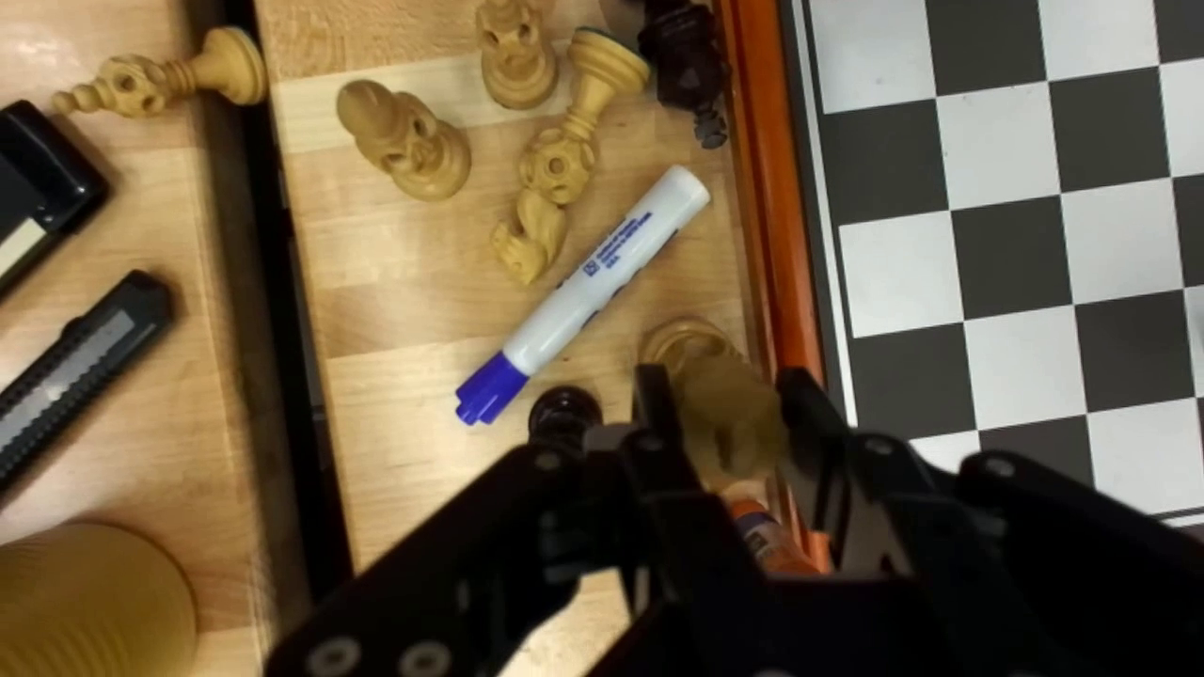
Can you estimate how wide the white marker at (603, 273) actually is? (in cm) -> 1.6 cm wide.
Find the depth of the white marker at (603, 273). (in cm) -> Roughly 24.1 cm.
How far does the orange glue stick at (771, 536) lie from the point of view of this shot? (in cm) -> Somewhere near 23.8 cm.
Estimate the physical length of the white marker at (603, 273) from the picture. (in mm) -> Around 120 mm long.
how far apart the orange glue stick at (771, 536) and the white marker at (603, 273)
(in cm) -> About 10.8 cm.
